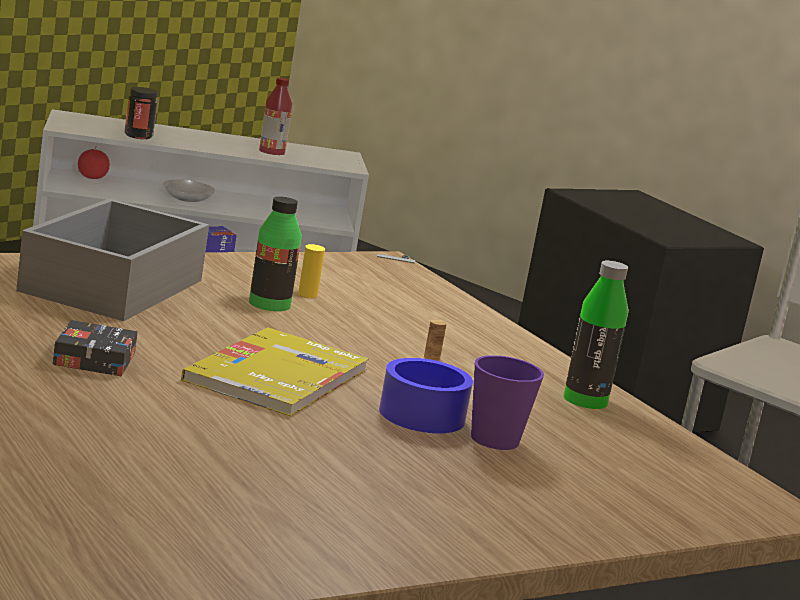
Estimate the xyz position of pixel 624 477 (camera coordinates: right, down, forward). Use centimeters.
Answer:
(23.1, 18.2, 167.2)

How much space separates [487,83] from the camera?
17.994ft

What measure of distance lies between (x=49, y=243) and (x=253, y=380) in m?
0.328

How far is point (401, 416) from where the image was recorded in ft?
5.574

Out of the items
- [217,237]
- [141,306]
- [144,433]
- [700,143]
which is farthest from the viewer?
[700,143]

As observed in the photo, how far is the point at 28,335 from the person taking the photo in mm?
1770

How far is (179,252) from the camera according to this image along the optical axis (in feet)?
6.455

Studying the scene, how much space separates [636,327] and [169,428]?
115.05 inches

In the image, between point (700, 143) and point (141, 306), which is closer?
point (141, 306)

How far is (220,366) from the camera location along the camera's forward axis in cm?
174.1

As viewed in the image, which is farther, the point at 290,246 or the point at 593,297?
the point at 290,246

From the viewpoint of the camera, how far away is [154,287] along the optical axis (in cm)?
192.3

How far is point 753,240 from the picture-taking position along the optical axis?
4.965 m

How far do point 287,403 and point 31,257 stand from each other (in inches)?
15.96

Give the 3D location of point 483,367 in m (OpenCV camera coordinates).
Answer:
(0.088, 0.071, 1.709)

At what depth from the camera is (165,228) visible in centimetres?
204.6

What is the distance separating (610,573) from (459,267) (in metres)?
4.192
